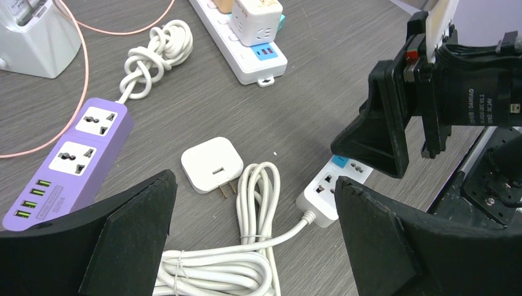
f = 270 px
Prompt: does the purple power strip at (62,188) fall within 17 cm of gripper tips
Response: no

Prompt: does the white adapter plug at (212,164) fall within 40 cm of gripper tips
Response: yes

